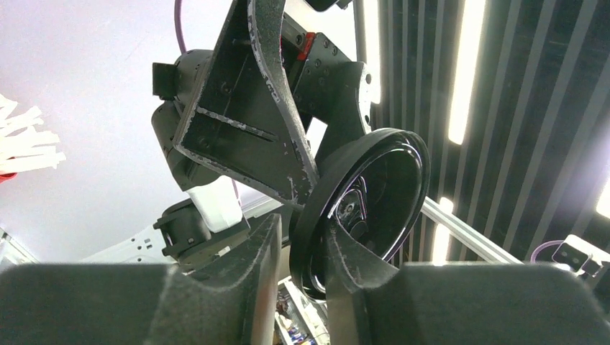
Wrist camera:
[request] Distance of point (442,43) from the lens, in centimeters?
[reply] 249.8 cm
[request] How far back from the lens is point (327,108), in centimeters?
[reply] 22.7 cm
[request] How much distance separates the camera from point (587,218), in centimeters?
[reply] 211.8 cm
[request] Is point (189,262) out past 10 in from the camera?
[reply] yes
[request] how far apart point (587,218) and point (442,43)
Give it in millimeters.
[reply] 1652 mm
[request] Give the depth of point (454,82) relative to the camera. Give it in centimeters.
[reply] 253.5 cm
